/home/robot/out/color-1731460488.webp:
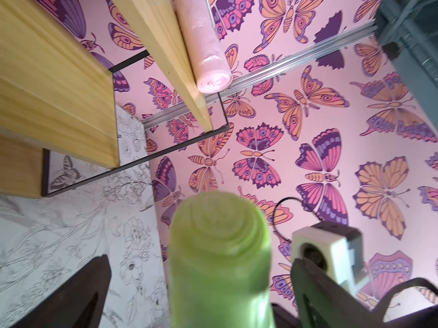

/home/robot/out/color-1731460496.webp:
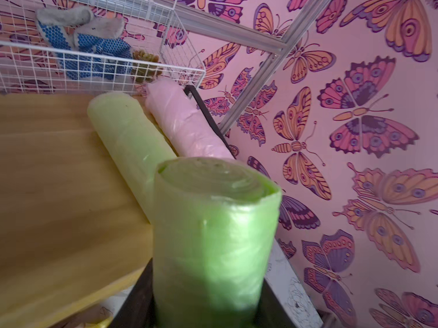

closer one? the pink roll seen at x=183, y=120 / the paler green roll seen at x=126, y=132 The paler green roll.
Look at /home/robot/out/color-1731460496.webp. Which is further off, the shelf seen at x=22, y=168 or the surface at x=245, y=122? The surface at x=245, y=122.
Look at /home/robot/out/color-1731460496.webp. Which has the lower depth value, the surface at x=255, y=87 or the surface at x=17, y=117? The surface at x=17, y=117.
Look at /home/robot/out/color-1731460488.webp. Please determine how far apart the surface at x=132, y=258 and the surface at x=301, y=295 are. 55.6 centimetres.
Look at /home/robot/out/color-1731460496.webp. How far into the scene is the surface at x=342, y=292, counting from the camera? 65.8 centimetres.
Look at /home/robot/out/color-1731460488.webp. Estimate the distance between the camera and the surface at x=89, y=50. 51.0 centimetres.
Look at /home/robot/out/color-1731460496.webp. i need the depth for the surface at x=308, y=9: 55.2 centimetres.
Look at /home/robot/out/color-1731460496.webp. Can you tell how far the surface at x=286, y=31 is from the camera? 59.9 centimetres.
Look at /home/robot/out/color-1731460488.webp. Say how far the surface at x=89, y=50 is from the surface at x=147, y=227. 53.5 centimetres.
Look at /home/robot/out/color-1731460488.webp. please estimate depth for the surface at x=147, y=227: 65.3 centimetres.
